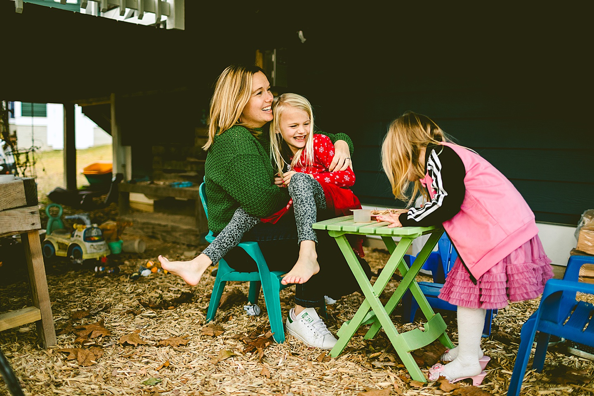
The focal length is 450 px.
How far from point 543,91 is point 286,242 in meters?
2.64

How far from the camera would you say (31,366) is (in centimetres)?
224

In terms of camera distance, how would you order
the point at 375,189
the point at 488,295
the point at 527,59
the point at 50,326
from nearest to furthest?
the point at 488,295 → the point at 50,326 → the point at 527,59 → the point at 375,189

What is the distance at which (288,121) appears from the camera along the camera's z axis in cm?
273

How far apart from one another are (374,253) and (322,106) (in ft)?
5.30

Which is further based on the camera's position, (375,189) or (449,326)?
(375,189)

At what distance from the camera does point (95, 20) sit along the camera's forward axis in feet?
13.4

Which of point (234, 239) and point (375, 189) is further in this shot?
point (375, 189)

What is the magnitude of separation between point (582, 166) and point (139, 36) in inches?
171

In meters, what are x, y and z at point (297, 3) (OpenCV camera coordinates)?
(0.00, -1.89, 4.33)

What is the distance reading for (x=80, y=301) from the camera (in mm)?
3238

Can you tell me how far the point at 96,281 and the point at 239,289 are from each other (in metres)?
1.26

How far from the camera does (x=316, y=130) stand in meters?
3.15

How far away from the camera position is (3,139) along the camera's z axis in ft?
19.3

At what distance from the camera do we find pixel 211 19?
419cm

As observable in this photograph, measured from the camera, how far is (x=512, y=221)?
6.50 ft

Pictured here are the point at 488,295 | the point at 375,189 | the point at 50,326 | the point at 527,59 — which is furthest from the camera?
the point at 375,189

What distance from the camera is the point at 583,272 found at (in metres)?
3.30

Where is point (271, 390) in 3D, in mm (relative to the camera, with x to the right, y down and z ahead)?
(-116, 883, 2043)

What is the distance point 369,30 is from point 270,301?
304 cm

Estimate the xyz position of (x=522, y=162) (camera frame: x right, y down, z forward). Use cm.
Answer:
(195, -31, 385)

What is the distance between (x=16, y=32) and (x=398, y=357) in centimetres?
474

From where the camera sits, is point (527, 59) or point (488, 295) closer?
point (488, 295)
